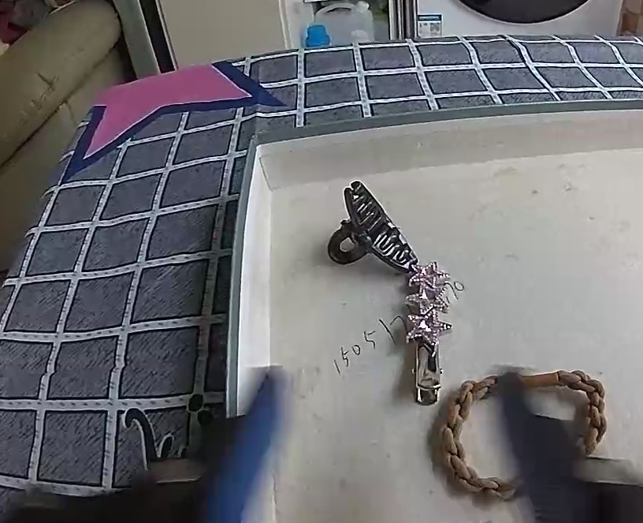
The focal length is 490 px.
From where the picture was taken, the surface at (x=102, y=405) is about eight inches away.
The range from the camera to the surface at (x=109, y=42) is thirty-five inches.
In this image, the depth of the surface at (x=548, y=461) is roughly three inches.
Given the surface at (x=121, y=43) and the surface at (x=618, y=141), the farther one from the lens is the surface at (x=121, y=43).
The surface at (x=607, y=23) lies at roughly forty-two inches from the camera.
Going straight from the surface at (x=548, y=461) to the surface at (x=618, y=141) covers nine inches.
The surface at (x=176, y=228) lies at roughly ten inches from the camera.
